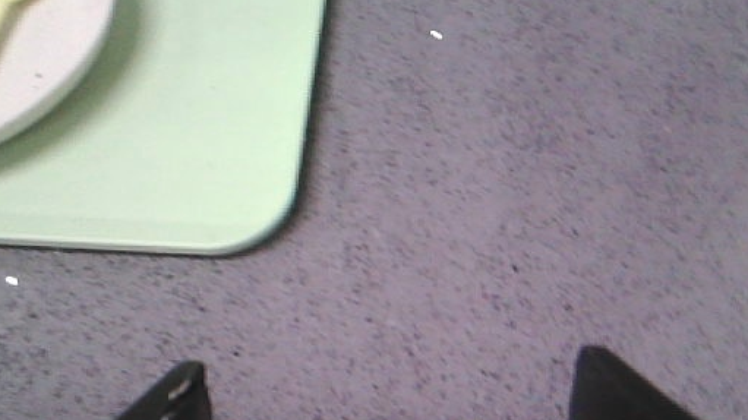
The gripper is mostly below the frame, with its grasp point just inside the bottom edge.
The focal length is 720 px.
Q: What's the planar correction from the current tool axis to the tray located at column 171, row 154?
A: 10.7 cm left, then 2.4 cm down.
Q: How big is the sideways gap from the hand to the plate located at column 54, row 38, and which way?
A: 18.1 cm left.
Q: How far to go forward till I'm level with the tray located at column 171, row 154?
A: 23.3 cm.
